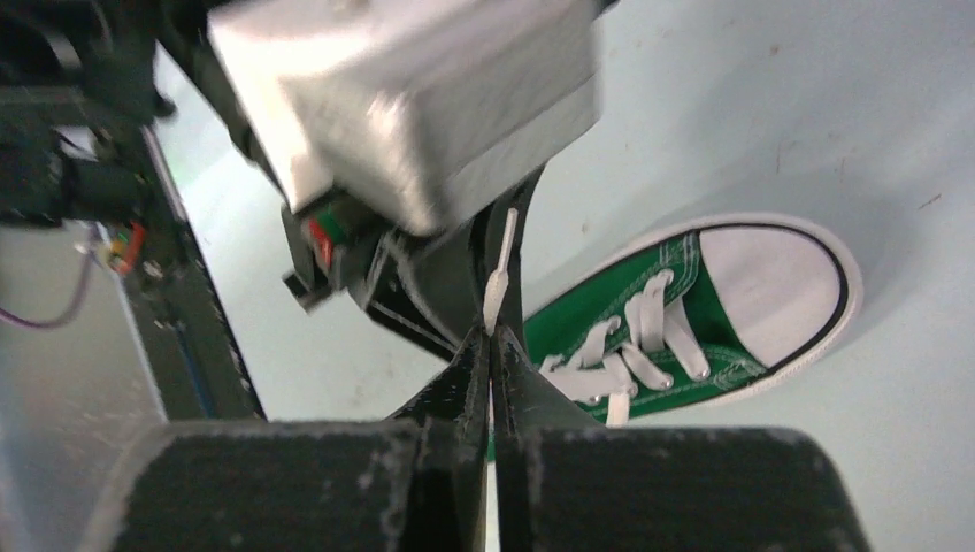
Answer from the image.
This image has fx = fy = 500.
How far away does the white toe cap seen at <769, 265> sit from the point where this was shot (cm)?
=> 22.4 centimetres
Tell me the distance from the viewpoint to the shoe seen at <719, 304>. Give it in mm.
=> 230 millimetres
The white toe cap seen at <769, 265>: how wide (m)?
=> 0.049 metres
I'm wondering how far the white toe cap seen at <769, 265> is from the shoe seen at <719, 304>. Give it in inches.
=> 1.1 inches
